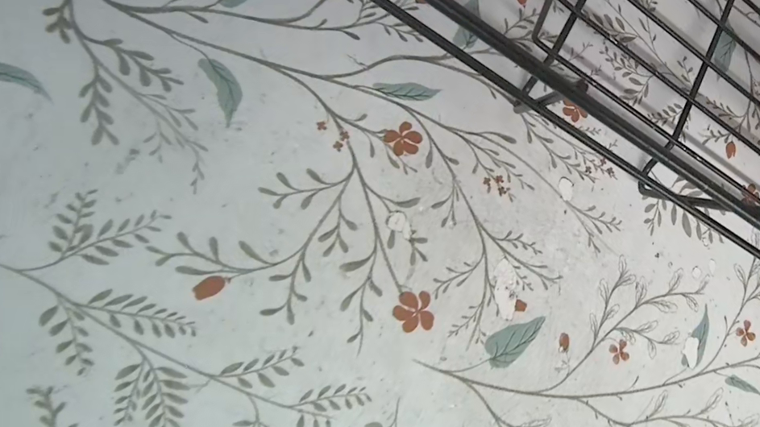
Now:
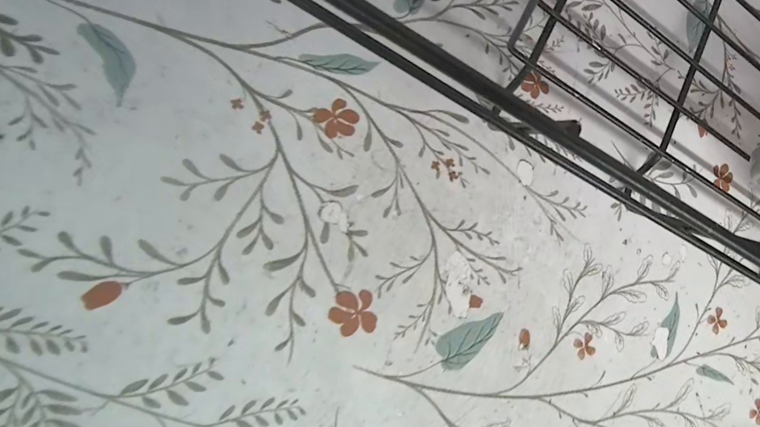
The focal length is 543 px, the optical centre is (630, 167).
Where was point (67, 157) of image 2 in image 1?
[186, 169]
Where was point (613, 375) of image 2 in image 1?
[646, 381]
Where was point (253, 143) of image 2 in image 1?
[334, 159]
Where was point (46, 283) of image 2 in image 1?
[166, 275]
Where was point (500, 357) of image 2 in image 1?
[541, 358]
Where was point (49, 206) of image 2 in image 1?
[171, 211]
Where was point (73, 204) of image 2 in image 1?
[189, 209]
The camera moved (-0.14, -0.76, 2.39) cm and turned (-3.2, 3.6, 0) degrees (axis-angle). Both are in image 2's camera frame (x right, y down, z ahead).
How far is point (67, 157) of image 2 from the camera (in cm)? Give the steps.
In image 1: (186, 169)
Lens distortion: small
Corrected for the turn = (186, 169) rotated by (3.2, -3.6, 0) degrees = (125, 138)
Shift in x = 125 − 67 = 58 px
Pixels from centre = 125 − 630 = -505 px
Depth = (focal length × move right − pixels from centre × move ahead) / shift = (543 × (-0.14) − (-505) × 2.39) / 58 = (-76.02 − (-1206.95)) / 58 = 1130.93 / 58 = 19.5 cm
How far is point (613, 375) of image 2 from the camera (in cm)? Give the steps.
In image 1: (646, 381)
Lens distortion: small, but non-square pixels can throw off triangulation
Depth by eye ≈ 28.4 cm
